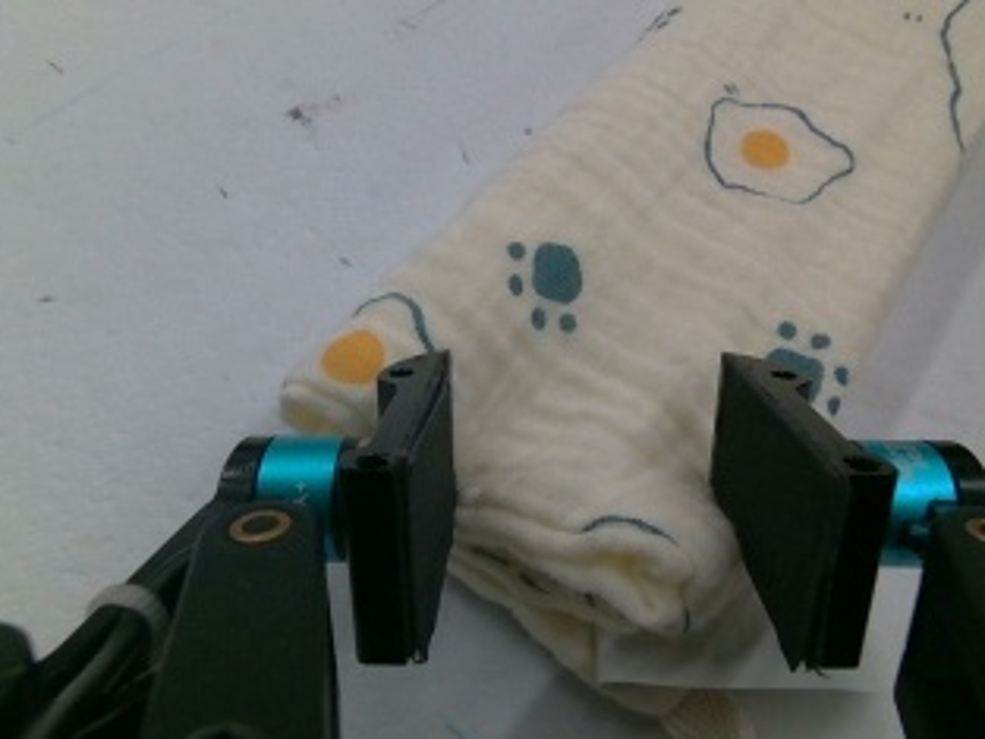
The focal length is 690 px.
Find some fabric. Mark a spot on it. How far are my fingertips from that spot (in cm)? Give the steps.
Where the fingertips would meet: pixel (578, 422), depth ≈ 11.4 cm
Fabric: pixel (703, 224), depth ≈ 12.4 cm
Forward = object depth - fingertip depth = 12.4 - 11.4 = 1.0 cm
Right of the fingertips ≈ 2.4 cm
Down from the fingertips ≈ -3.5 cm
Distance = sqrt(forward^2 + right^2 + down^2) = sqrt(1.0^2 + 2.4^2 + (-3.5)^2) = 4.4 cm
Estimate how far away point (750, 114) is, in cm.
14.2
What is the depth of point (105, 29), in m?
0.164
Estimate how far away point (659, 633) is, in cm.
8.5
